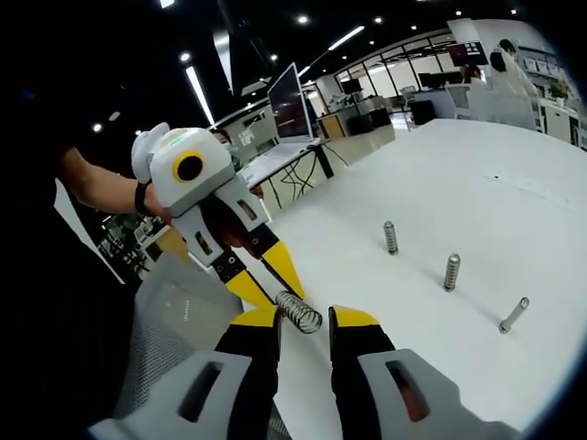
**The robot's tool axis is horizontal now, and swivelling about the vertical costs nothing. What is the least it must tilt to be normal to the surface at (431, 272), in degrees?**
90

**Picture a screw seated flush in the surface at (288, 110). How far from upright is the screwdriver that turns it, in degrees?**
79

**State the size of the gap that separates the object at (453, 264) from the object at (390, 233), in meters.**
0.095

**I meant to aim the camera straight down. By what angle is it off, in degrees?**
63

